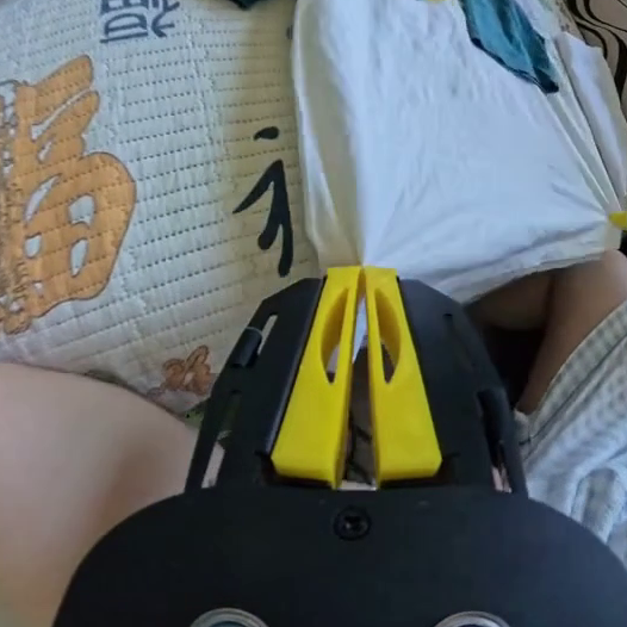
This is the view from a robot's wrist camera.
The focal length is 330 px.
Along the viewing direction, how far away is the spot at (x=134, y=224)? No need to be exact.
18 centimeters
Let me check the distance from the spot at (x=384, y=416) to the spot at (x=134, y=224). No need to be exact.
18 centimeters
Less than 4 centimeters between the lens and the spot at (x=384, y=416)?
no
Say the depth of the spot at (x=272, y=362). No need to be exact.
9 centimeters
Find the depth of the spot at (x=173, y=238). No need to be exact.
19 centimeters
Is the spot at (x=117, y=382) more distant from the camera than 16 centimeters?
yes
